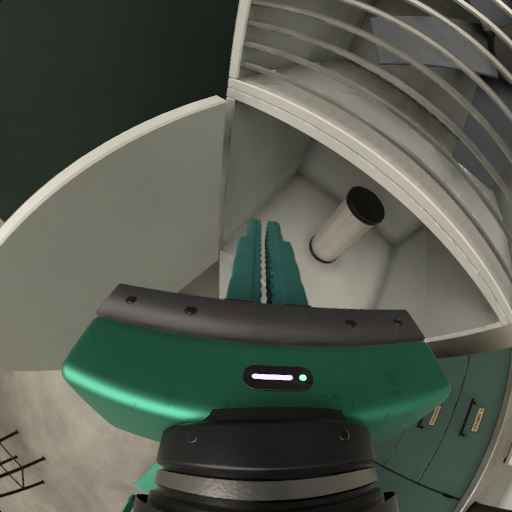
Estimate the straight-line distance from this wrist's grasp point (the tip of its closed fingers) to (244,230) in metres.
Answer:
0.355

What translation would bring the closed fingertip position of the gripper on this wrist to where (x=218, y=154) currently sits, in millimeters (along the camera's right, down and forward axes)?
(-49, -92, 19)

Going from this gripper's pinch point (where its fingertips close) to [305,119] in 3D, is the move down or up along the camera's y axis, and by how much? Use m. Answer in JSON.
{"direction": "up", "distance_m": 0.098}

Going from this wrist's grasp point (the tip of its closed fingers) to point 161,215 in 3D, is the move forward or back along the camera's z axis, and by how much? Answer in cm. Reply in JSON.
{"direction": "forward", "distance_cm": 2.7}

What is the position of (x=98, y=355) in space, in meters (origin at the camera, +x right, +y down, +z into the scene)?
(-0.045, 0.029, 0.047)

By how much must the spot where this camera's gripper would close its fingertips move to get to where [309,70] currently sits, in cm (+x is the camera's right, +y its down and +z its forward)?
(6.7, -23.0, 0.8)

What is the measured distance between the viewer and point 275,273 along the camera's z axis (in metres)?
0.121

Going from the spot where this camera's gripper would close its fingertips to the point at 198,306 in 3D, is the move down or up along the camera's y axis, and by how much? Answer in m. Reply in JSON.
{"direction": "down", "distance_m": 0.041}

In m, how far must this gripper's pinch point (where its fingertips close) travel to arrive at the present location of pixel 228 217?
0.228

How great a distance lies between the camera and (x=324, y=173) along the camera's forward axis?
61.9 cm

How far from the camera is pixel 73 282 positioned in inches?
7.13

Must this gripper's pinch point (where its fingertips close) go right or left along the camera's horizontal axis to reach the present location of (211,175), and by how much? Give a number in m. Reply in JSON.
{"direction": "left", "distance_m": 0.061}

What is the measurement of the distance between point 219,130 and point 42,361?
426mm

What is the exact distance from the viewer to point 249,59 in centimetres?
15.0

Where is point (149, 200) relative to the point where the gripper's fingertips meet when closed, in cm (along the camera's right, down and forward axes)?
(-11.6, -3.4, -0.7)

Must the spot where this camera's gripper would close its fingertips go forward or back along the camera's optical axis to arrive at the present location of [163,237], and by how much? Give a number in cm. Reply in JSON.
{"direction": "forward", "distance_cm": 6.5}

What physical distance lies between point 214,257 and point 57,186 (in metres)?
0.392

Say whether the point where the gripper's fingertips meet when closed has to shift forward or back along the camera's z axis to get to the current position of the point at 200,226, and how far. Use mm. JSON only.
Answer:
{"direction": "forward", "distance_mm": 122}

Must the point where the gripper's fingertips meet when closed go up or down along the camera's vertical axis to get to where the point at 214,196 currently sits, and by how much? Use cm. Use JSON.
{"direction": "up", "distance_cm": 6.0}

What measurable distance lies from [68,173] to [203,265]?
1.227 feet
